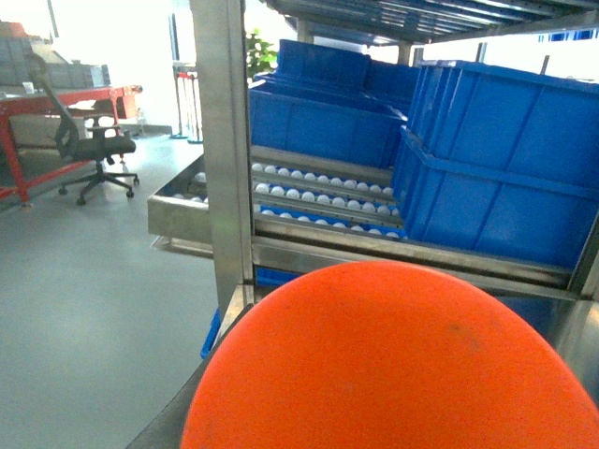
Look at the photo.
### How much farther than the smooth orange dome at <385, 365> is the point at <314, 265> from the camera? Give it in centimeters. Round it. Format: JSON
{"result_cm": 58}

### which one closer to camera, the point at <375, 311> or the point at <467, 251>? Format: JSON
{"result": "point at <375, 311>"}

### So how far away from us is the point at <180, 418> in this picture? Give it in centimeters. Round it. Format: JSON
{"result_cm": 7}

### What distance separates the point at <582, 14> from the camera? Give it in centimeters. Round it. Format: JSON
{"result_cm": 59}

